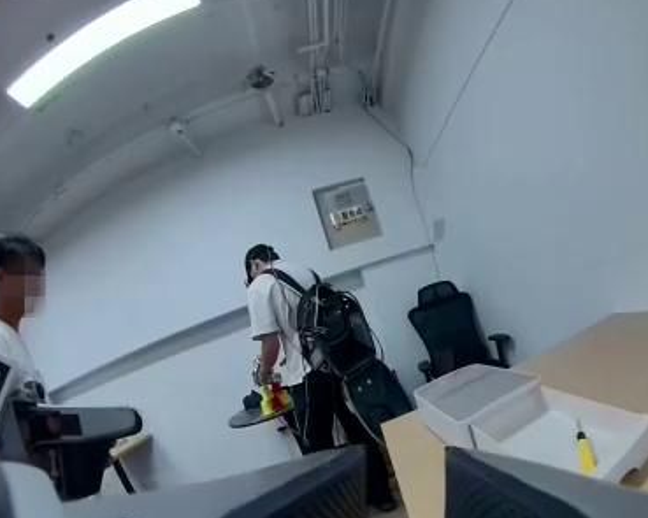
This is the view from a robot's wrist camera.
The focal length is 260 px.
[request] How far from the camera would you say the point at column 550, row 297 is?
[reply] Close to 99 centimeters.
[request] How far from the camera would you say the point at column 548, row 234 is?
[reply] Close to 95 centimeters.
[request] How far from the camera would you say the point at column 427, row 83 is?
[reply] Close to 169 centimeters.
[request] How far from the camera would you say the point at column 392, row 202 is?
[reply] Close to 229 centimeters.
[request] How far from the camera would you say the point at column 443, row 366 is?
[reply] Close to 169 centimeters.
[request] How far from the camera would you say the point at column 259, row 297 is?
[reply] Close to 130 centimeters.
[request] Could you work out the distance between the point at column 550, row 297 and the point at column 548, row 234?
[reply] Around 33 centimeters, point to point.
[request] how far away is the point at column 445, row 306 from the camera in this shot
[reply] The depth is 188 centimeters.
